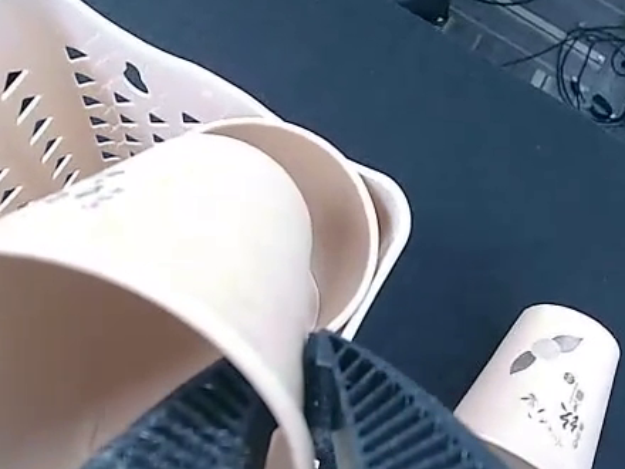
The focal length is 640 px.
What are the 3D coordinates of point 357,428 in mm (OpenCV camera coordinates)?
(7, 30, 100)

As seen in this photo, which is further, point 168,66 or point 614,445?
point 614,445

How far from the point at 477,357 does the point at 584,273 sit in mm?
83

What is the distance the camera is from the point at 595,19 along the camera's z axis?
126.5cm

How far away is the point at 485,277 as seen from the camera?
1.166ft

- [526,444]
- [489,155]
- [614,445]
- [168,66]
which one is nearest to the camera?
[168,66]

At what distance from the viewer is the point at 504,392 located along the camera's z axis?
0.916 feet

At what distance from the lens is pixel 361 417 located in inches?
4.06

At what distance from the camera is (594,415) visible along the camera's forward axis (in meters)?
0.28

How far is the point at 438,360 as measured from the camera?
13.32 inches

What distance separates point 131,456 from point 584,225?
33.7cm

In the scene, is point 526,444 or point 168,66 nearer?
point 168,66

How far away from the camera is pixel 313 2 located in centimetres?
39.6

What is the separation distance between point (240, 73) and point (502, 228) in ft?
0.57

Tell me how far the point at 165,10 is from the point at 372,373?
1.066 ft

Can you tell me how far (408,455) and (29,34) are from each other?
0.652 ft

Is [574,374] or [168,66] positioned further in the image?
[574,374]

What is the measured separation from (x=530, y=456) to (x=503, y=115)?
0.692 feet

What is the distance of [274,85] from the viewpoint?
0.38 metres

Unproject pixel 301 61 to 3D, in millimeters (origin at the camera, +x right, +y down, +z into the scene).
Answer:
(-6, -102, 383)

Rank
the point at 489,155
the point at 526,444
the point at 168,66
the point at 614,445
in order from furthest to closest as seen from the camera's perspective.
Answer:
the point at 489,155
the point at 614,445
the point at 526,444
the point at 168,66

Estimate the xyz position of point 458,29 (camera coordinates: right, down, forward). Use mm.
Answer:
(275, -388, 1213)

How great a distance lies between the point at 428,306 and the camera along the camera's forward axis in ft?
1.14
